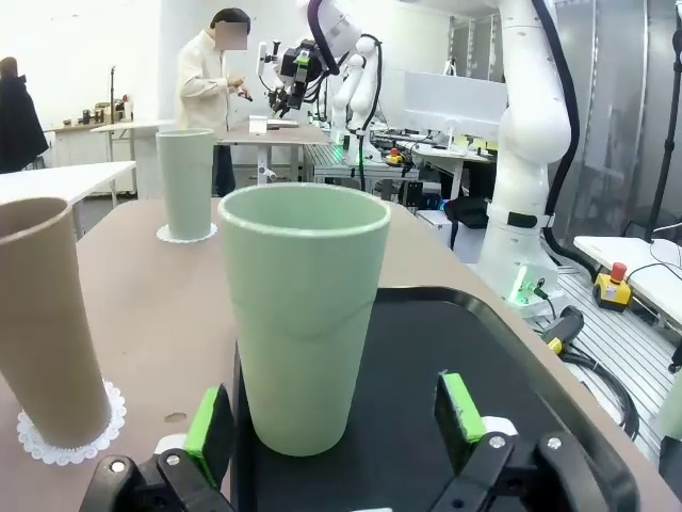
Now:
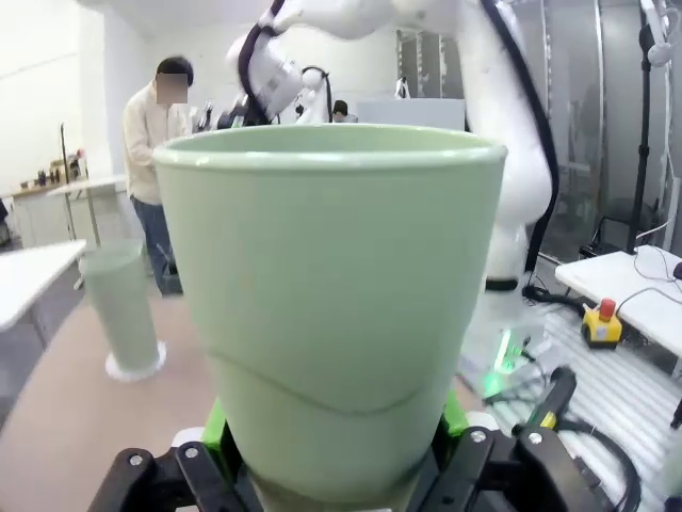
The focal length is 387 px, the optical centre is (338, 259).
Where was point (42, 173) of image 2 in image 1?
[86, 112]
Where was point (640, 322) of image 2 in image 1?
[648, 290]
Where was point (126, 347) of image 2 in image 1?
[184, 211]
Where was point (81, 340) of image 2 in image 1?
[134, 218]
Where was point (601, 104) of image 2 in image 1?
[641, 112]
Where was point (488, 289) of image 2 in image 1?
[509, 224]
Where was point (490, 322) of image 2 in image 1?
[508, 255]
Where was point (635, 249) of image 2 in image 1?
[652, 239]
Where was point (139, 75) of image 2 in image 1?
[191, 26]
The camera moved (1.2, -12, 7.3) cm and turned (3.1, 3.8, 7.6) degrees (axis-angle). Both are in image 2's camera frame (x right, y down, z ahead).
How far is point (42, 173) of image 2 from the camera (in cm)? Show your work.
In image 1: (86, 112)
Lens distortion: too large to triangulate
Estimated depth ≈ 318.1 cm
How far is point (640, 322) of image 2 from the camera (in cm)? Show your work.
In image 1: (648, 290)
Lens distortion: too large to triangulate
Estimated depth ≈ 64.8 cm
